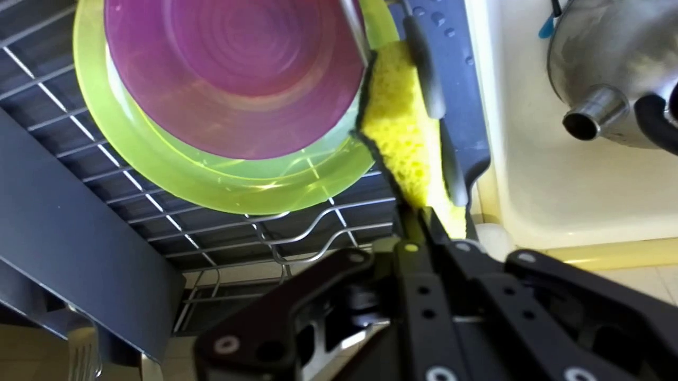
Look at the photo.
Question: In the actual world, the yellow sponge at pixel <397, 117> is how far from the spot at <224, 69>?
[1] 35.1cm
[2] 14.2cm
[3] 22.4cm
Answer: [2] 14.2cm

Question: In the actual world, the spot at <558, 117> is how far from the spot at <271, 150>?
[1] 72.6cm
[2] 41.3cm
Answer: [2] 41.3cm

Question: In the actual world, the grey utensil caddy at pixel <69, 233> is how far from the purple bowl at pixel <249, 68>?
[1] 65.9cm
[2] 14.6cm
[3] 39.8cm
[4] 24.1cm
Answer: [4] 24.1cm

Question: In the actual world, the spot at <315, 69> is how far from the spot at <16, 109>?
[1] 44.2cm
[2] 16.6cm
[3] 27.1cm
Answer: [3] 27.1cm

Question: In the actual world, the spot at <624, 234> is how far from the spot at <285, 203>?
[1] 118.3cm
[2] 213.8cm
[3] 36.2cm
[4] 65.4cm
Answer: [3] 36.2cm

